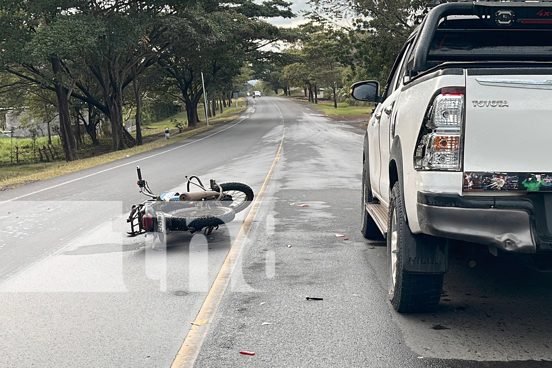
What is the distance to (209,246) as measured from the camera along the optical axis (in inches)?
297

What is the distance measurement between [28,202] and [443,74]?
426 inches

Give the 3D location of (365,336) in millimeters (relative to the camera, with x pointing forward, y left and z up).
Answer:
(4355, -648, -1105)

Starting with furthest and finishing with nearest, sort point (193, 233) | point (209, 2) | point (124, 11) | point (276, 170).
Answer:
point (209, 2) → point (124, 11) → point (276, 170) → point (193, 233)

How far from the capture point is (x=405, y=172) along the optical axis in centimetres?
433

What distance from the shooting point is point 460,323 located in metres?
4.59

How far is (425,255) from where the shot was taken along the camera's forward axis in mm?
4328

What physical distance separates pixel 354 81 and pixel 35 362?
195 feet

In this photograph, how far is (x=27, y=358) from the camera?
13.7ft

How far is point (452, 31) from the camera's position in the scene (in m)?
5.44

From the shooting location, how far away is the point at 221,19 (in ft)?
120

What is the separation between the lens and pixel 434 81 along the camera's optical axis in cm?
389

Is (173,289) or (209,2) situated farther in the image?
(209,2)

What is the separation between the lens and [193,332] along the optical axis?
14.9 ft

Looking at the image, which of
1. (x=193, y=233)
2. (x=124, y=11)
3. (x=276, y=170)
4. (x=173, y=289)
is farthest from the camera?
(x=124, y=11)

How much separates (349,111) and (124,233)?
62.7 metres

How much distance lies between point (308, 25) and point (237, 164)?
185 ft

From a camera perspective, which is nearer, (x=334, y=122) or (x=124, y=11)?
(x=124, y=11)

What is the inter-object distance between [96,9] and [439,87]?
28057 mm

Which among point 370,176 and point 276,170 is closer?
point 370,176

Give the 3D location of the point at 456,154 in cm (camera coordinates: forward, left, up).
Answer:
(380, -114, 19)

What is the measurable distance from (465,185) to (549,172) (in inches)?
20.2

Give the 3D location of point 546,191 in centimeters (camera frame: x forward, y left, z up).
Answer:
(373, -167, -4)
